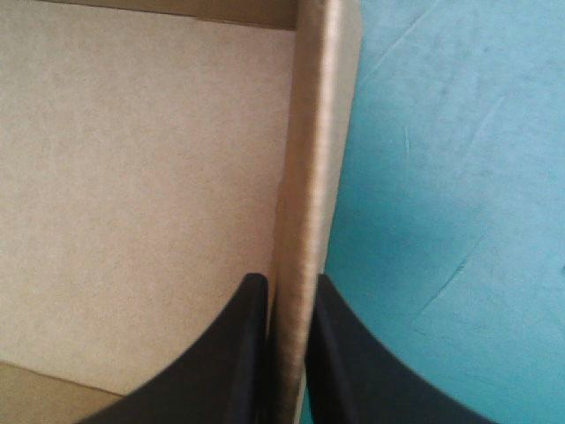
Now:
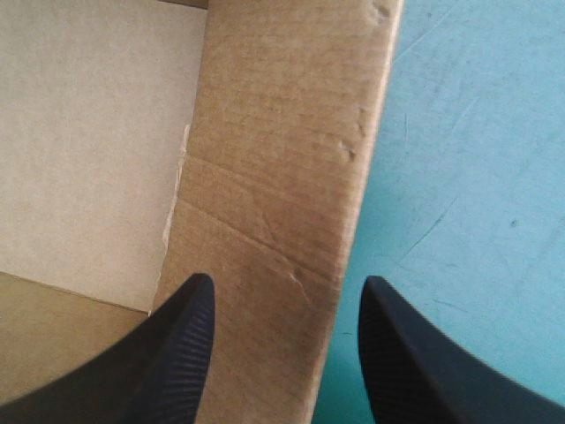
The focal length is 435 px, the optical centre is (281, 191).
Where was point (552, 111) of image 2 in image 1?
out of view
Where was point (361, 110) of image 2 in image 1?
moved
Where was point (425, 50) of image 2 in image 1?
[424, 40]
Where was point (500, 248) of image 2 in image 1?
[549, 302]
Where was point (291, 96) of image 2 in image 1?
moved
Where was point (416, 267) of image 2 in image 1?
[434, 330]
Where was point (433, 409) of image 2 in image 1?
on the gripper
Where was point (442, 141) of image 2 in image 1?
[457, 161]
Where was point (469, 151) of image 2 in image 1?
[496, 172]
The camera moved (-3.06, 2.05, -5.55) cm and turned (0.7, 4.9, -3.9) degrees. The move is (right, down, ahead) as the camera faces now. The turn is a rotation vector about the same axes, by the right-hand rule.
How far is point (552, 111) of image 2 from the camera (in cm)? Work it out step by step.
Match in image 1: out of view, so can't triangulate
Estimated depth: about 21.9 cm
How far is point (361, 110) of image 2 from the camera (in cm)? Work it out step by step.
Match in image 1: it moved, so can't triangulate
Estimated depth: about 12.4 cm
